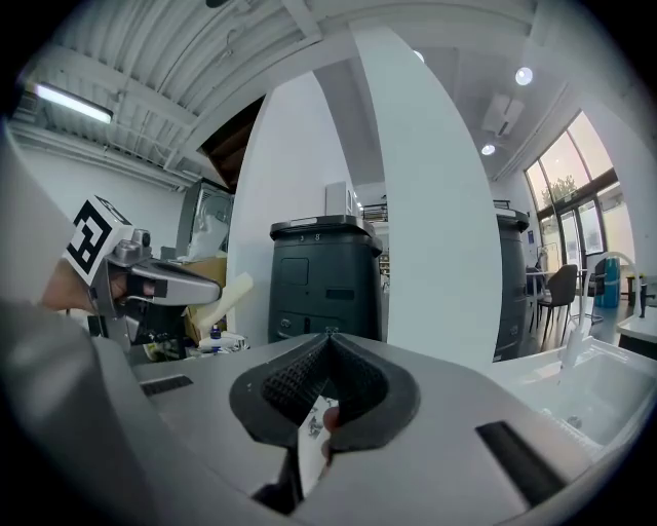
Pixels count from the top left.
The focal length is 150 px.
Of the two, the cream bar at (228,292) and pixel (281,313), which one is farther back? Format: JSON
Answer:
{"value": "pixel (281,313)"}
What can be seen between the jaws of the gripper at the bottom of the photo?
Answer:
A thin white piece with dark markings is between the jaws, with a fingertip beside it.
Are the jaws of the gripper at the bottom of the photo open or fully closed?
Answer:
The jaws are at least partly open, with a gap between them.
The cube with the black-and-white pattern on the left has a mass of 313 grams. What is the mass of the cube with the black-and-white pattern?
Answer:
The patterned cube has a mass of 313 grams.
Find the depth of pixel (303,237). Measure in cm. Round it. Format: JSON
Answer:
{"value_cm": 71}
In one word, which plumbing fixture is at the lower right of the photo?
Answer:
Sink
